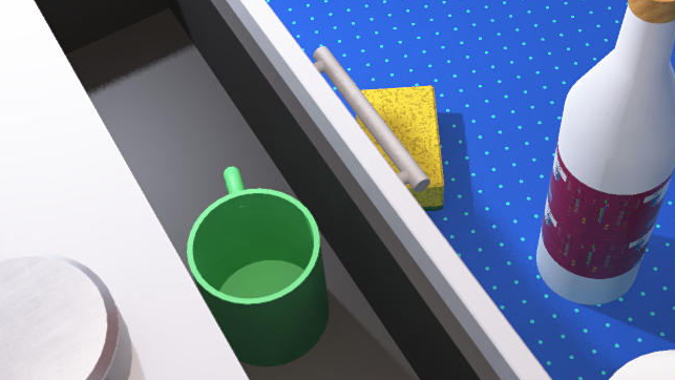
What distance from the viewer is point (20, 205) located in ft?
1.720

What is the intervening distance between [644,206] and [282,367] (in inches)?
10.25

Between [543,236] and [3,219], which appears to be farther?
[543,236]

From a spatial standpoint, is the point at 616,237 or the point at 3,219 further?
the point at 616,237

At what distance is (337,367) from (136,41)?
0.298 metres

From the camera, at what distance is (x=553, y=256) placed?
780 millimetres

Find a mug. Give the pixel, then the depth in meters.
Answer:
[257,265], 0.654 meters

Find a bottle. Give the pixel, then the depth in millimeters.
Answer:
[617, 149], 648 millimeters

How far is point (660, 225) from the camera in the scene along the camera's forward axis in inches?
33.06

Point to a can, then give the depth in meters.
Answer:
(27, 352), 0.440 meters

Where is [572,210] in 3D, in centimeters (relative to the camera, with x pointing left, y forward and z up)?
(-15.7, 71.8, -1.4)

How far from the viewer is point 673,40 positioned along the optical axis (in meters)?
0.602

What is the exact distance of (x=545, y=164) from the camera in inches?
34.56

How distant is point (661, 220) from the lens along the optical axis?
0.842 metres

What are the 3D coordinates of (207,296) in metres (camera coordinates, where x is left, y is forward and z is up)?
(0.070, 0.569, -0.057)

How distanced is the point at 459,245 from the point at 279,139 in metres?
0.241

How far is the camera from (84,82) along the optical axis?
750 millimetres

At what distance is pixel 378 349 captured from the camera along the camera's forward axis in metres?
0.623

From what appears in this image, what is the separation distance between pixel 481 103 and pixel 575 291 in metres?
0.200
